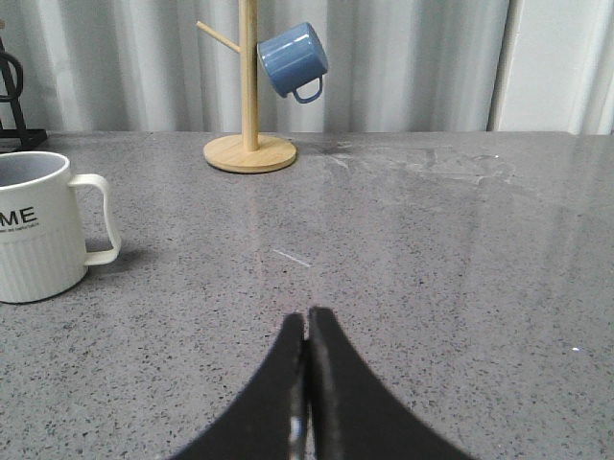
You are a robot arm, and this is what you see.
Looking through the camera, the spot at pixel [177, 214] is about 19.4 in away.
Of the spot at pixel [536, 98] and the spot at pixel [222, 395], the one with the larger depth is the spot at pixel [536, 98].
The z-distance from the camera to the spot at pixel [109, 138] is 28.6 in.
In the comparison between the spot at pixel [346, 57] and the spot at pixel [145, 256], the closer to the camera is the spot at pixel [145, 256].
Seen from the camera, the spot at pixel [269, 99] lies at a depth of 30.1 in.
